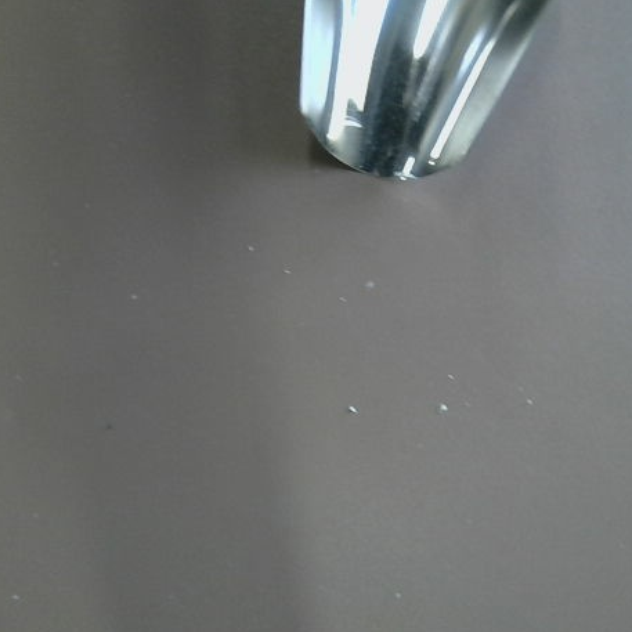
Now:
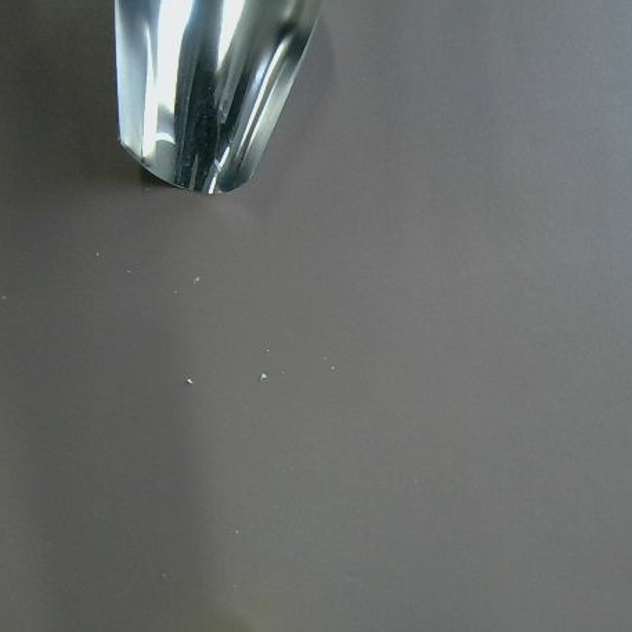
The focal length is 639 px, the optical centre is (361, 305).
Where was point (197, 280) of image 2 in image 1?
[369, 285]
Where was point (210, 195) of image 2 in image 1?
[397, 182]
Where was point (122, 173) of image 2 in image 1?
[288, 148]
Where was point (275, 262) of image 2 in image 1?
[468, 268]
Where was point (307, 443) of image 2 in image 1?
[491, 493]
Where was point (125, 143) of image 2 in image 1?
[305, 113]
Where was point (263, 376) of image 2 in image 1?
[442, 408]
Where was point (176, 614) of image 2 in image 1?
out of view
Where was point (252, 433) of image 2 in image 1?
[424, 477]
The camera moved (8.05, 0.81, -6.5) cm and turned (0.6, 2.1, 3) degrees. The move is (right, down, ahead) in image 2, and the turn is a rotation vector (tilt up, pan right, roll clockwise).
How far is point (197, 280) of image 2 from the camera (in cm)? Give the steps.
In image 1: (369, 285)
Lens distortion: small
Corrected for the turn = (369, 285) rotated by (-0.6, -2.1, -3) degrees = (345, 292)
Shift in x = 345 - 197 = 148 px
Pixels from centre = 345 - 361 = -16 px
Depth = (focal length * move right - pixels from centre * move ahead) / shift = (639 * 8.05 - (-16) * (-6.5)) / 148 = (5143.95 - 104) / 148 = 5039.95 / 148 = 34.1 cm
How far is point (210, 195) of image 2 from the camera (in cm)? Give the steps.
In image 1: (397, 182)
Lens distortion: small
Corrected for the turn = (397, 182) rotated by (-0.6, -2.1, -3) degrees = (367, 188)
Shift in x = 367 - 210 = 157 px
Pixels from centre = 367 - 361 = 6 px
Depth = (focal length * move right - pixels from centre * move ahead) / shift = (639 * 8.05 - 6 * (-6.5)) / 157 = (5143.95 - (-39)) / 157 = 5182.95 / 157 = 33.0 cm
